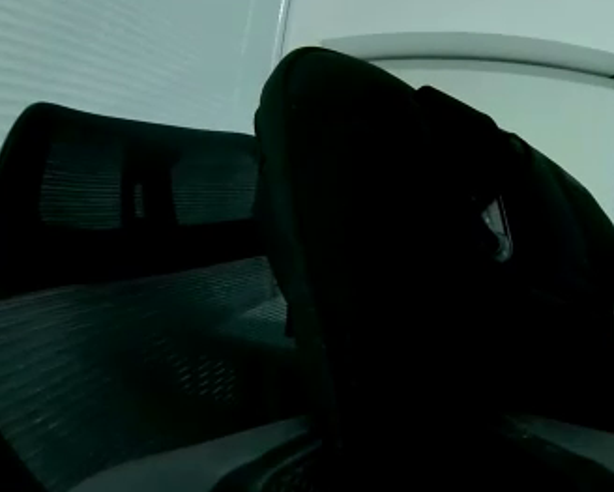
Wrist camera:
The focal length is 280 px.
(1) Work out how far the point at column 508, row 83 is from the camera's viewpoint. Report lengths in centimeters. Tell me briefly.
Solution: The point at column 508, row 83 is at a depth of 97.3 centimeters.
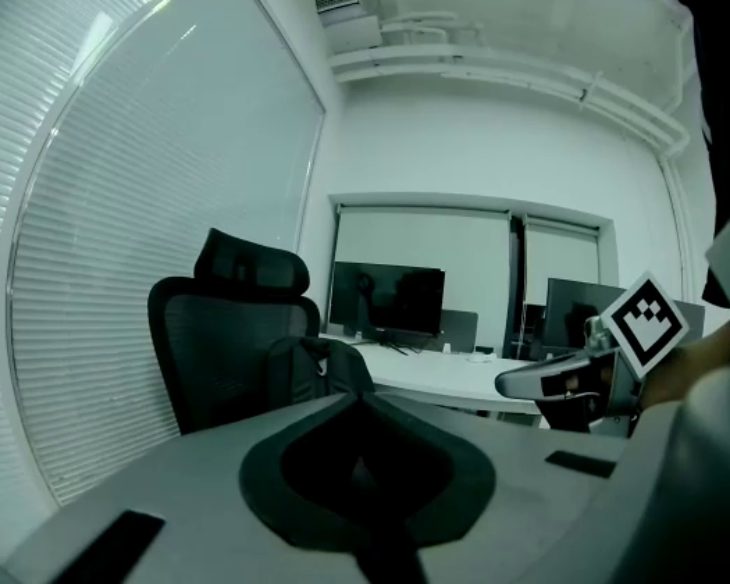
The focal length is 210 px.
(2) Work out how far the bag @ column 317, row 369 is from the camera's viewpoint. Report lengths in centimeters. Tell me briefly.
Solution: The bag @ column 317, row 369 is at a depth of 55.6 centimeters.
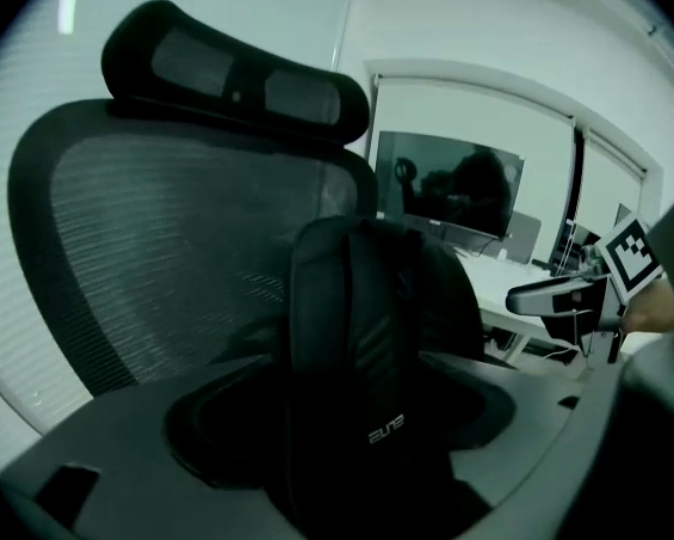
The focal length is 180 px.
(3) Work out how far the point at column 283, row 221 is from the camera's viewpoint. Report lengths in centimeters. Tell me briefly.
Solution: The point at column 283, row 221 is at a depth of 26.8 centimeters.
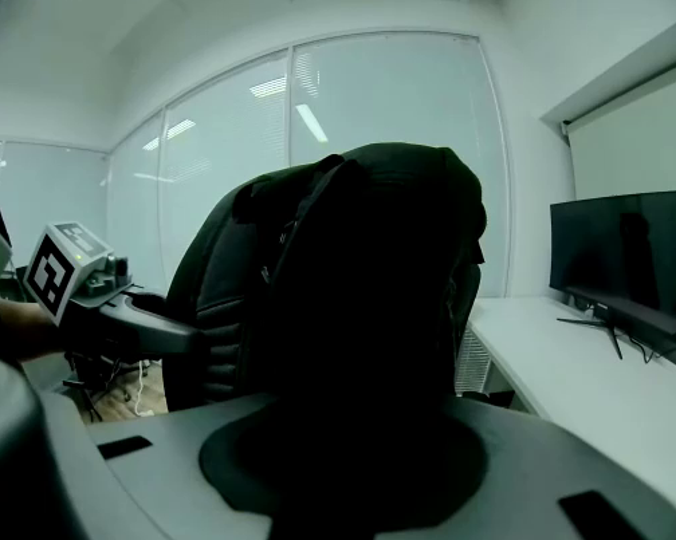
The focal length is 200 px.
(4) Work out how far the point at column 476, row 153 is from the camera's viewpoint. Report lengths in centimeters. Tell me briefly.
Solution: The point at column 476, row 153 is at a depth of 88.9 centimeters.
